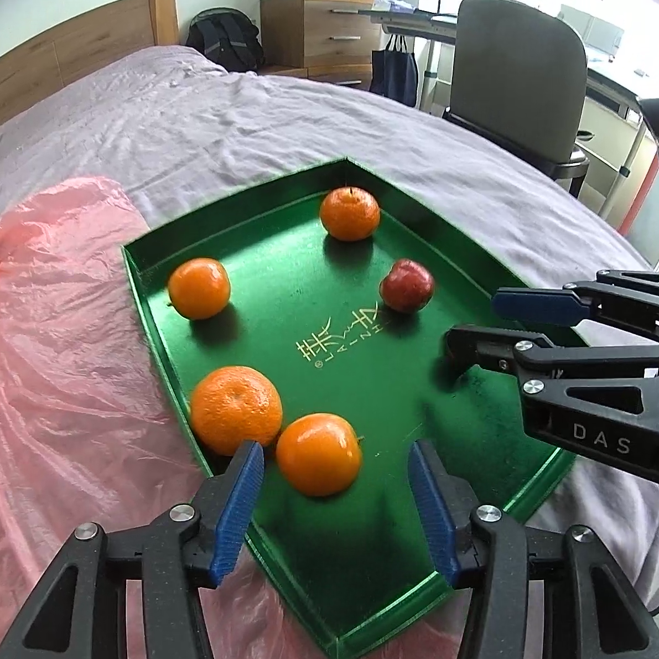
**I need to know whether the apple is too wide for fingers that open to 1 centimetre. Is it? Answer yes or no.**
yes

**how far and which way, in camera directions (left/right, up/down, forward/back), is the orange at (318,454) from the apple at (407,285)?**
left 5.1 centimetres, down 8.5 centimetres, back 5.7 centimetres

